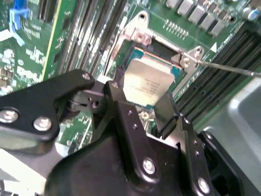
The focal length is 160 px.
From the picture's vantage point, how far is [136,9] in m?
0.122

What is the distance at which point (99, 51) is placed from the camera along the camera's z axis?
0.141 m

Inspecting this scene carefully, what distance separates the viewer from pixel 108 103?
3.92 inches

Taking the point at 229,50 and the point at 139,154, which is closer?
the point at 139,154

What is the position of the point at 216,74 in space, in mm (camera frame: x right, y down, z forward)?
(80, -20, 147)

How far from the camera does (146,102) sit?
158mm

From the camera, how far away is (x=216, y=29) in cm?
12.2

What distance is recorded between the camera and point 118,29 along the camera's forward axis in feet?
0.427

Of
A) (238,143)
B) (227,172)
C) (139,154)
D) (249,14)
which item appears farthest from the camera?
(238,143)

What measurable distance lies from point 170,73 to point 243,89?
82 millimetres

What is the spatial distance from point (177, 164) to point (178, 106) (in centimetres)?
9.7

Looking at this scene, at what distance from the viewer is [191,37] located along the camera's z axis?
5.21 inches

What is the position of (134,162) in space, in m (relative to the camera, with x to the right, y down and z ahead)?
(0.002, 0.025, 0.061)

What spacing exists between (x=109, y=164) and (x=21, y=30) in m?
0.137

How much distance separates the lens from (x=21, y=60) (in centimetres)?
15.0

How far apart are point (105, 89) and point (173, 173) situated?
0.065 meters

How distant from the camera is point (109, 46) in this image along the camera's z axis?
0.452 ft

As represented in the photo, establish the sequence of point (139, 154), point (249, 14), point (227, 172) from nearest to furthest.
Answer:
point (139, 154), point (227, 172), point (249, 14)

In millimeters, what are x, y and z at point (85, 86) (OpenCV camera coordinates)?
(-27, -6, 99)

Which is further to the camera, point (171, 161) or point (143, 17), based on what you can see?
point (143, 17)

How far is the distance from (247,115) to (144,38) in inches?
4.60

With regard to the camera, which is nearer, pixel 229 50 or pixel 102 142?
pixel 102 142

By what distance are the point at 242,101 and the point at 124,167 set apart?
149mm
